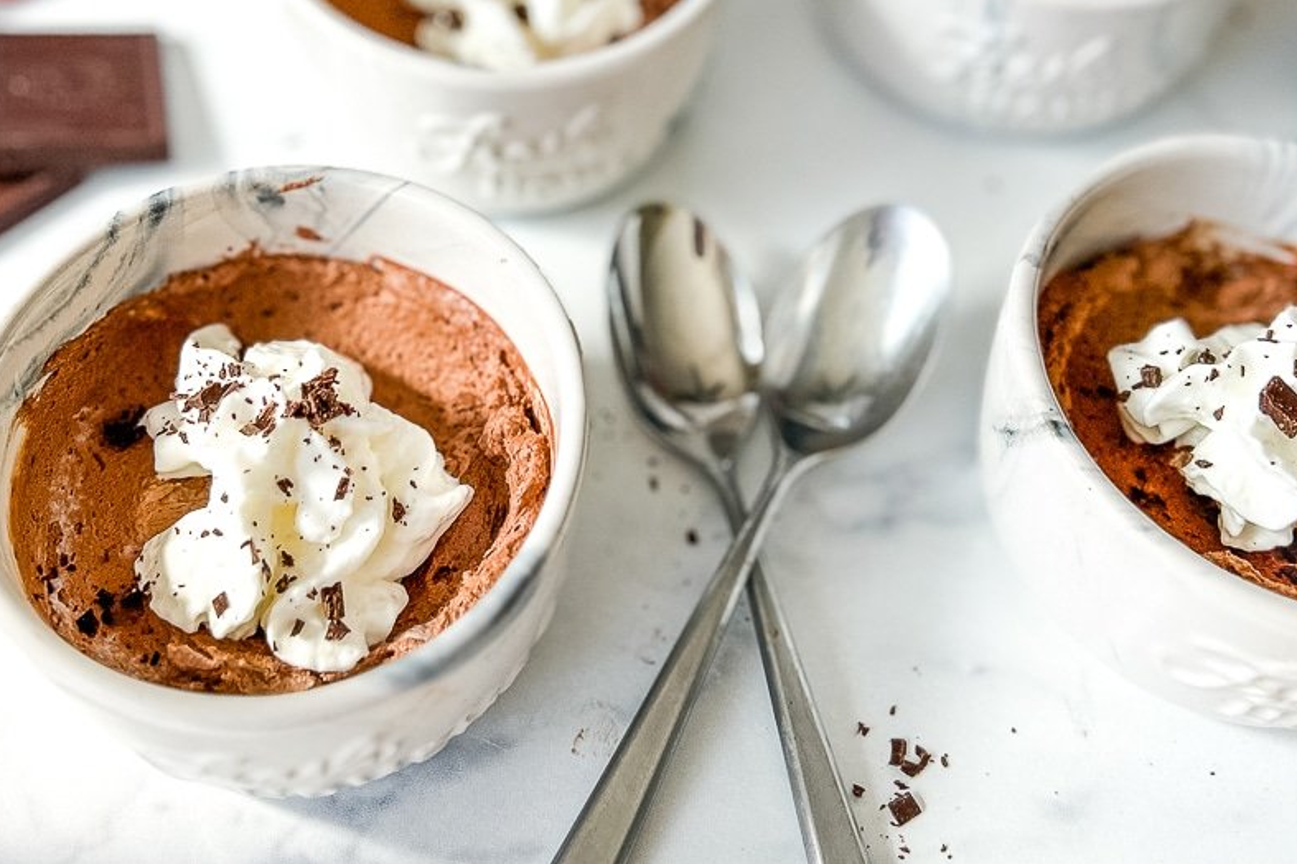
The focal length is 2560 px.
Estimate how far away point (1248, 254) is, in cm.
41.4
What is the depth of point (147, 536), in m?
0.377
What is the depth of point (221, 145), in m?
0.453
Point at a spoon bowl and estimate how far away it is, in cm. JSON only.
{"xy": [684, 333], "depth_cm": 41.6}
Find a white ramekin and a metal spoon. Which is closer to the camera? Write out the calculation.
White ramekin: at (379, 693), depth ≈ 33.7 cm
Metal spoon: at (712, 427), depth ≈ 41.0 cm
Compare the depths: 33.7 < 41.0
Closer: white ramekin
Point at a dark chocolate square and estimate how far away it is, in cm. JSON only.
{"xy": [63, 103], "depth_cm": 44.0}
